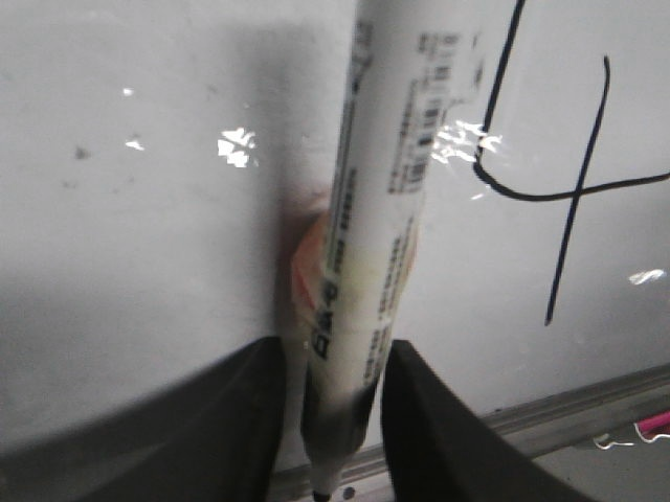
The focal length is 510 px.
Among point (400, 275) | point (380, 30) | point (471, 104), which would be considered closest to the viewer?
point (380, 30)

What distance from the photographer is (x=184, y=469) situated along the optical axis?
67mm

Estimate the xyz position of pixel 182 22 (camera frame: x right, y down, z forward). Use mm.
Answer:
(-28, -38, 94)

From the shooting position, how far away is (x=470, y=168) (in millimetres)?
133

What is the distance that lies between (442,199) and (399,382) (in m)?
0.053

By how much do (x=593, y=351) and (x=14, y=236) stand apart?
174 mm

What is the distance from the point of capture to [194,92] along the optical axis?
99 mm

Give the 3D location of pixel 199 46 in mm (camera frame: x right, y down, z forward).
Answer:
(-25, -34, 97)

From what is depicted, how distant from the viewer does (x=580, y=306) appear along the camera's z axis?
0.169 meters

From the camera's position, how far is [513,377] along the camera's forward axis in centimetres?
16.6

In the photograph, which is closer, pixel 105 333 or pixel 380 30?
pixel 380 30

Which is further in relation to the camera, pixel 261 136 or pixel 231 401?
pixel 261 136

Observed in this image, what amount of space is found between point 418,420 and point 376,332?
0.020 m

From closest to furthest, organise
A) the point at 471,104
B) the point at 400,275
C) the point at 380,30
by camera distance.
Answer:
the point at 380,30
the point at 400,275
the point at 471,104

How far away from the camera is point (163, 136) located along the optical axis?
99 millimetres

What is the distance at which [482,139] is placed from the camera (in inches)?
5.18

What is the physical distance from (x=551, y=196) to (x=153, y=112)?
0.358ft

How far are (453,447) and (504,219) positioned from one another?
8.2 centimetres

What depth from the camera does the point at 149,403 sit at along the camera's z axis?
0.114 meters

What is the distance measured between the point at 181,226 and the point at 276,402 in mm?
40

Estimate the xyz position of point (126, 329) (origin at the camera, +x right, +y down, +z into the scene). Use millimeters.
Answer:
(-43, 21, 107)

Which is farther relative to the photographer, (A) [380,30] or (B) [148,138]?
(B) [148,138]

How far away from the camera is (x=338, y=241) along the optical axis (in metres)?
0.089
